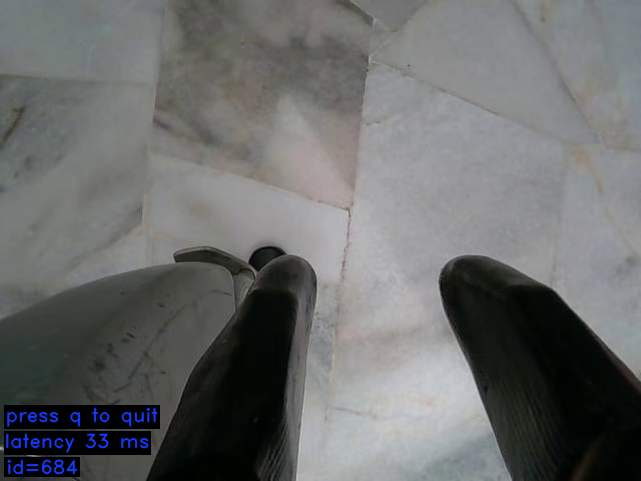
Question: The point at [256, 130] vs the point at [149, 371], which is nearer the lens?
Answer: The point at [149, 371]

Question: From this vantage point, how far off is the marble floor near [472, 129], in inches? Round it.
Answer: 25 in

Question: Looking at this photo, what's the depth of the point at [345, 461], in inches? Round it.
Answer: 25 in

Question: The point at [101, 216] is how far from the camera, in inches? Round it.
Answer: 24 in

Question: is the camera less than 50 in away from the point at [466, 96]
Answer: Yes

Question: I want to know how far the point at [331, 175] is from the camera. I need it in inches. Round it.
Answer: 24 in

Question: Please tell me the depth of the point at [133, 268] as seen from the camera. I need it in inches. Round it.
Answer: 24 in

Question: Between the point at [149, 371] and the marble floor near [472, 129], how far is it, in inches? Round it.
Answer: 24 in

